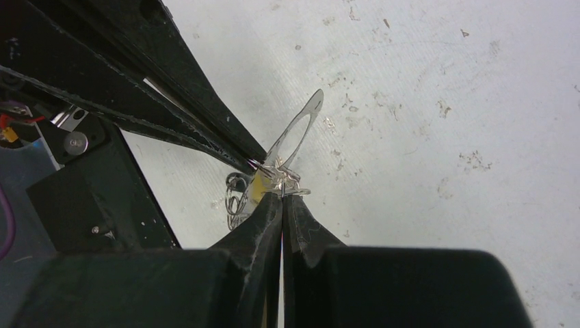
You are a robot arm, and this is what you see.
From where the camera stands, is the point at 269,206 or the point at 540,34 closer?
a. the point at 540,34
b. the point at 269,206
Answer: b
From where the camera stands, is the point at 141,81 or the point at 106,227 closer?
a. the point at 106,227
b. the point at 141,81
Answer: b
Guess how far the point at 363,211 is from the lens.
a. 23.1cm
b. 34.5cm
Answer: b
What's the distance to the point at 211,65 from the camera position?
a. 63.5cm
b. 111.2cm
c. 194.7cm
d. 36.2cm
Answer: d
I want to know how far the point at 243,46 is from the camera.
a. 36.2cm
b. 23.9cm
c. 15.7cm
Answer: a
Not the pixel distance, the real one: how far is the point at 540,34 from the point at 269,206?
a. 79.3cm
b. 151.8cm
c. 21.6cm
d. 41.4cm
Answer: d
